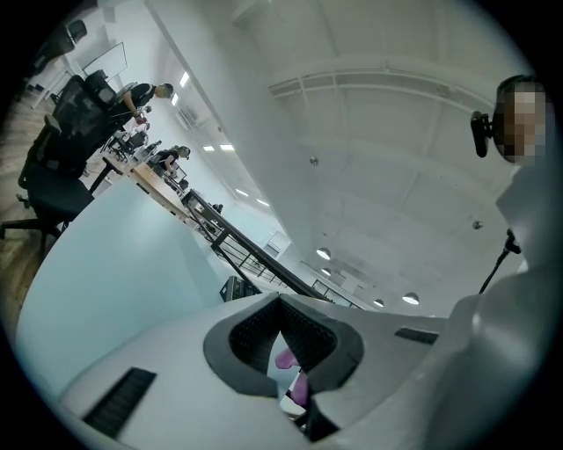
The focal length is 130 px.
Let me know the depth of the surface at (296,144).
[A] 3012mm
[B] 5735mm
[A] 3012mm
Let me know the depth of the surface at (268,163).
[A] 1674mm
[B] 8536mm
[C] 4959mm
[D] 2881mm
[D] 2881mm
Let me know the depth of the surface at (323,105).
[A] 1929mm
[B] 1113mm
[A] 1929mm
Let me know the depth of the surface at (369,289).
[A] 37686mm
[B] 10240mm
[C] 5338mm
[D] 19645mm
[C] 5338mm
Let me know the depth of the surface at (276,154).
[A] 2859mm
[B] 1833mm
[A] 2859mm
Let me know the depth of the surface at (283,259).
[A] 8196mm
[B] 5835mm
[B] 5835mm
